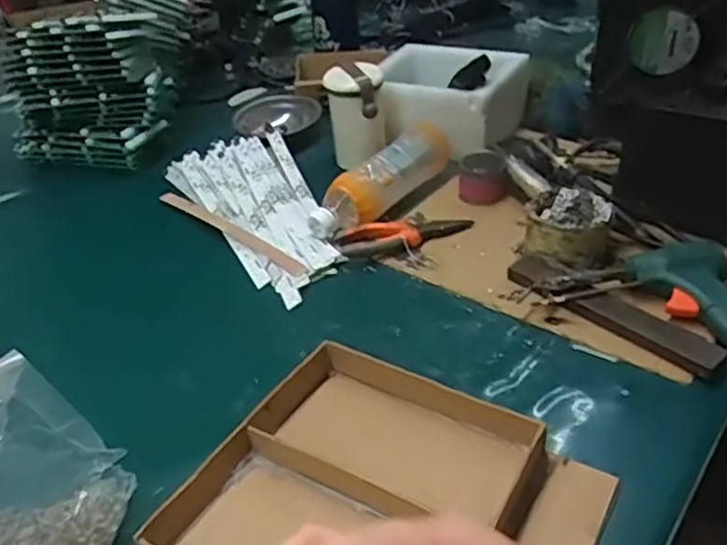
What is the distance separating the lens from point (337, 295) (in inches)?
26.76

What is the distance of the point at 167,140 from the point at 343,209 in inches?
15.36

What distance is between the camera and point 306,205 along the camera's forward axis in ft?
2.72

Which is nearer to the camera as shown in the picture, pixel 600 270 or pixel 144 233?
pixel 600 270

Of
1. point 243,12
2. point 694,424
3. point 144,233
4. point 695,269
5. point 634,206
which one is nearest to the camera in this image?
point 694,424

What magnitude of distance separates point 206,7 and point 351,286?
66.3 centimetres

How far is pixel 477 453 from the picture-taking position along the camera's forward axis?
52.4 centimetres

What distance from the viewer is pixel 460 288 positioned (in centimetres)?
68.8

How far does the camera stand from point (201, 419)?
1.902ft

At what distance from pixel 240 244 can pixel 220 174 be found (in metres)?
0.13

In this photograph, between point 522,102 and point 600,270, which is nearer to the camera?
point 600,270

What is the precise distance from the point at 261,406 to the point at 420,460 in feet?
0.43

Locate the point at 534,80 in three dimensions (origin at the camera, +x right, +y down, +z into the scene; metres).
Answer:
(0.237, -0.265, 0.942)

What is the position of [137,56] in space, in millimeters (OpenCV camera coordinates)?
(-304, -291, 913)

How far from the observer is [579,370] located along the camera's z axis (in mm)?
581

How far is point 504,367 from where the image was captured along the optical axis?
0.59 metres

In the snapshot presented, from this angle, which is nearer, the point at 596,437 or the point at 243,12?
the point at 596,437

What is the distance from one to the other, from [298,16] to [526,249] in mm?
874

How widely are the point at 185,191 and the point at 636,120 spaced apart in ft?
1.80

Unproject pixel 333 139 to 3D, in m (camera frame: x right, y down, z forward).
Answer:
(-0.040, -0.180, 0.922)

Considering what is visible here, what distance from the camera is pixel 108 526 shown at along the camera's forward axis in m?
0.48

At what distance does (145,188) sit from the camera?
2.996 ft

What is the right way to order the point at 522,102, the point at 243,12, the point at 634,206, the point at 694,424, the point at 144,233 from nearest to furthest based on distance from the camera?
the point at 694,424
the point at 634,206
the point at 144,233
the point at 522,102
the point at 243,12
